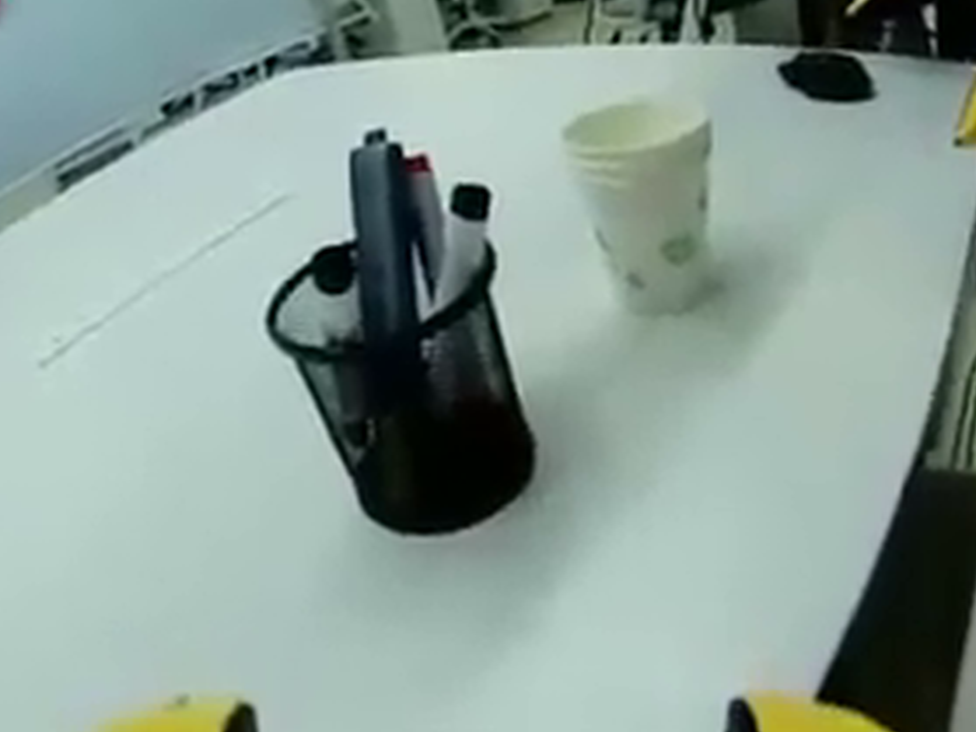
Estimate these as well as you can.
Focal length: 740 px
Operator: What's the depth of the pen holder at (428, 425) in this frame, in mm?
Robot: 262
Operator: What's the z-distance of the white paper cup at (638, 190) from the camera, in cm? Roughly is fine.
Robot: 33
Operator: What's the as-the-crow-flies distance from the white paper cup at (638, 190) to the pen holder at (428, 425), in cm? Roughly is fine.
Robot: 15
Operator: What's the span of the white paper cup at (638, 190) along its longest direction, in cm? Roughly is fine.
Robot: 11
